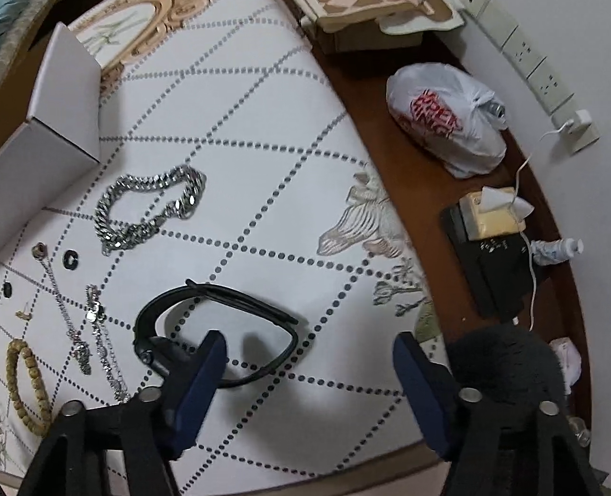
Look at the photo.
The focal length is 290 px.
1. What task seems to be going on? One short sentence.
The gripper seems to be sorting or picking up jewelry and accessories laid out on a table.
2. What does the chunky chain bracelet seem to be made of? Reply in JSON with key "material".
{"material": "metal"}
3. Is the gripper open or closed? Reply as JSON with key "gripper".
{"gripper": "open"}
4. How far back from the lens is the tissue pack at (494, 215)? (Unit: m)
0.496 m
